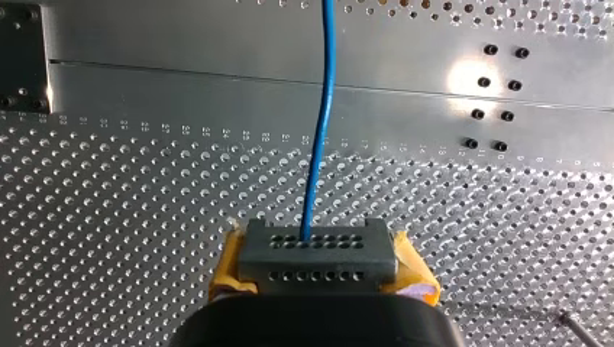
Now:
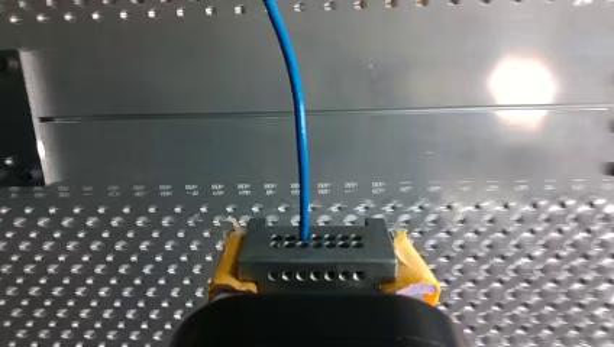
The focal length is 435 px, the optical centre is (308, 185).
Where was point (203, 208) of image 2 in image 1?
[173, 144]
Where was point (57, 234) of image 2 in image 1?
[53, 153]
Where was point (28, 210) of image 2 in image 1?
[32, 132]
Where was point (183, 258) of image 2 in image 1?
[154, 181]
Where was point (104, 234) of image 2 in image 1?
[93, 157]
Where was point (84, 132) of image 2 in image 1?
[85, 75]
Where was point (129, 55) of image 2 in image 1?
[128, 20]
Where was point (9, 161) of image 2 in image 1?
[21, 91]
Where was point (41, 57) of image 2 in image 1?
[58, 11]
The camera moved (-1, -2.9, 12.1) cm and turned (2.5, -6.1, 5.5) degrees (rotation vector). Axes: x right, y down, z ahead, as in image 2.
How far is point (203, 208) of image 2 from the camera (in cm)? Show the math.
Match in image 1: (173, 144)
Lens distortion: small
With the camera's turn undone = (173, 144) rotated by (-2.5, 6.1, -5.5) degrees = (220, 174)
Shift in y = 174 - 208 = -34 px
Pixels from centre = 174 - 185 = -11 px
Depth = (focal length * move down - pixels from centre * move ahead) / shift = (435 * (-2.9) - (-11) * 12.1) / (-34) = (-1261.5 - (-133.1)) / (-34) = -1128.4 / (-34) = 33.2 cm
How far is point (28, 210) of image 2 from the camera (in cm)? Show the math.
Match in image 1: (32, 132)
Lens distortion: small
With the camera's turn undone = (32, 132) rotated by (-2.5, 6.1, -5.5) degrees = (91, 177)
Shift in x = 91 - 28 = 63 px
Pixels from centre = 91 - 308 = -217 px
Depth = (focal length * move right - pixels from centre * move ahead) / shift = (435 * (-1) - (-217) * 12.1) / 63 = (-435 - (-2625.7)) / 63 = 2190.7 / 63 = 34.8 cm
